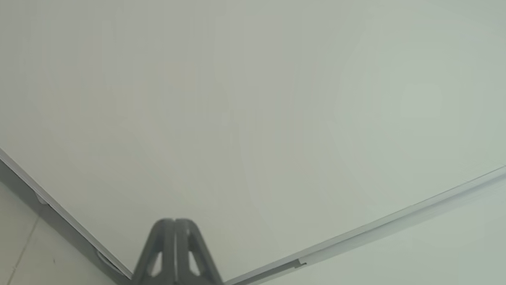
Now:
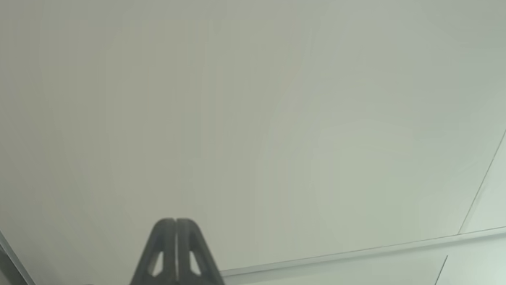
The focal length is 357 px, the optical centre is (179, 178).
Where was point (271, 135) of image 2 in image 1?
[340, 83]
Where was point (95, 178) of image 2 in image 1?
[181, 182]
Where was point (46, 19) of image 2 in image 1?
[94, 54]
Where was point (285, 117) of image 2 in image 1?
[349, 60]
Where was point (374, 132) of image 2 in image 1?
[457, 40]
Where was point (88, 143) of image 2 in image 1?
[164, 151]
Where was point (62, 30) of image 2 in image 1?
[110, 58]
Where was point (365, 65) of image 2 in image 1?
out of view
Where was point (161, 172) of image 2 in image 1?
[240, 157]
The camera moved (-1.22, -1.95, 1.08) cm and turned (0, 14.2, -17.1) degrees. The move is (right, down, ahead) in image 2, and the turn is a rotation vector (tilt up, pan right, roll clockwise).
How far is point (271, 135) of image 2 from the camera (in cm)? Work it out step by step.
In image 1: (340, 83)
Lens distortion: small
Without the rotation = (340, 83) rotated by (0, -14.2, 17.1) degrees = (262, 126)
Disparity in x = 262 - 271 = -9 px, too small to triangulate
Estimated depth ≈ 68.8 cm
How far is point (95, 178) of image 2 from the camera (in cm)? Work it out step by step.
In image 1: (181, 182)
Lens distortion: small
Without the rotation = (181, 182) rotated by (0, -14.2, 17.1) degrees = (91, 169)
Disparity in y = 169 - 178 = -9 px, too small to triangulate
Estimated depth ≈ 75.2 cm
